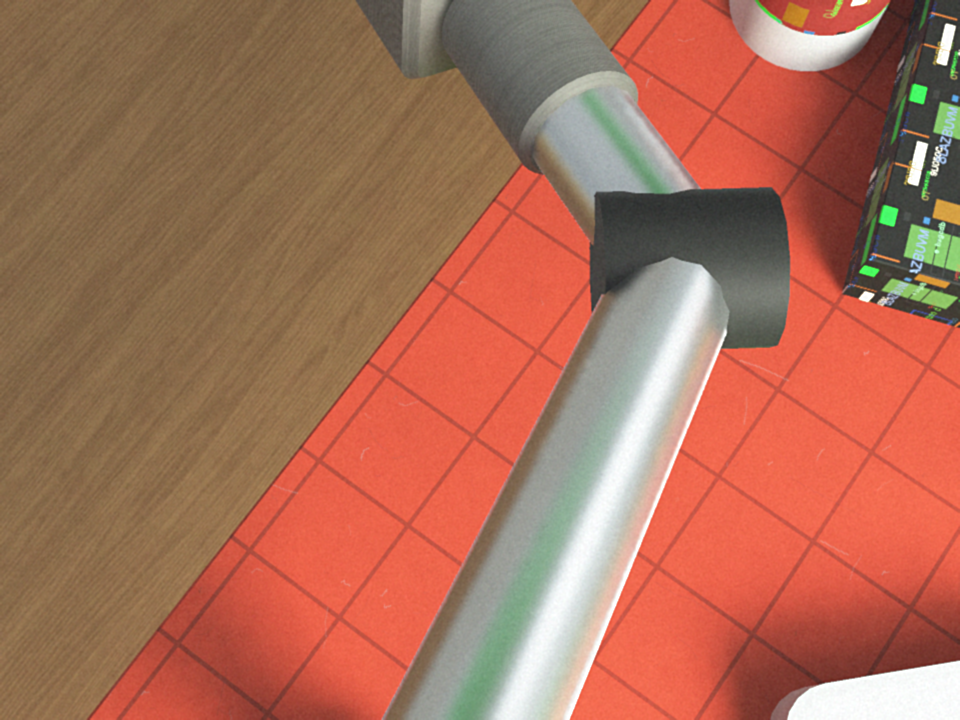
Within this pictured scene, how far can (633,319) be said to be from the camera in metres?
0.40

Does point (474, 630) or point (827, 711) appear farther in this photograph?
point (827, 711)

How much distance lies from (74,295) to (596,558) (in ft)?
4.31

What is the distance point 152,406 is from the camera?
1506 millimetres

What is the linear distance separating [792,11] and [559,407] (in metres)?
0.43

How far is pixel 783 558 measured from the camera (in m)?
0.69

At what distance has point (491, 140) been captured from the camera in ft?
5.25

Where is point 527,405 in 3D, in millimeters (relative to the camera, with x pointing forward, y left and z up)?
(714, -26, -25)

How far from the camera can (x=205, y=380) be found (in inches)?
59.62

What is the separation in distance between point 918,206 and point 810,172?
3.23 inches

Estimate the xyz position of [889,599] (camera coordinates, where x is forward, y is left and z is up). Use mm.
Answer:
(685, -214, -125)

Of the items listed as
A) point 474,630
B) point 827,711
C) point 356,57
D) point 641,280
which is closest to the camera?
point 474,630

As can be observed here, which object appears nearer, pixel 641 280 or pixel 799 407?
pixel 641 280

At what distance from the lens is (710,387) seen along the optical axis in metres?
0.72

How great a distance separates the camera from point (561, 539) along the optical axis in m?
0.34

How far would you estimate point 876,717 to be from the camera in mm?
665

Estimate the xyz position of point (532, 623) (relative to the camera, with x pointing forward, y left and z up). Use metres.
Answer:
(0.321, -0.013, -0.065)

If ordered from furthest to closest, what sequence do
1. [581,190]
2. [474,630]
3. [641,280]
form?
[581,190]
[641,280]
[474,630]

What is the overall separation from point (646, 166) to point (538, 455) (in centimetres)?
12.5

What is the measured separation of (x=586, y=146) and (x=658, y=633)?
1.054 feet

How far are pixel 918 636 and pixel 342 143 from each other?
108.1 cm

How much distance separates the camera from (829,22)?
28.33 inches
